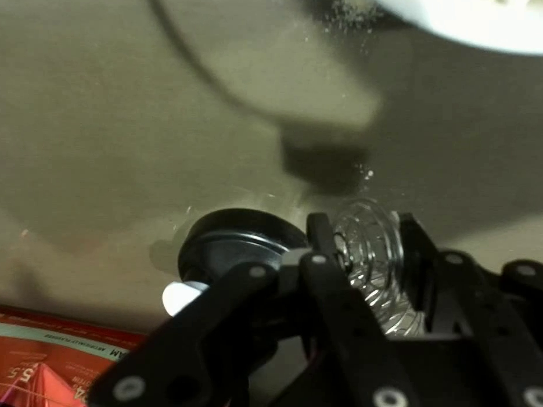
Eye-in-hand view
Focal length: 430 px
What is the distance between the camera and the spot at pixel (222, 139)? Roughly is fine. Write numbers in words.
Twenty-three centimetres.
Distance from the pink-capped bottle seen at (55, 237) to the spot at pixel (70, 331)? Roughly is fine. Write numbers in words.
Pink-capped bottle not found.
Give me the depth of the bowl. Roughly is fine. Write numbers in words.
Eleven centimetres.
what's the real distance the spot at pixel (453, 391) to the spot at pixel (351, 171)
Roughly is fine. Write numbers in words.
Sixteen centimetres.
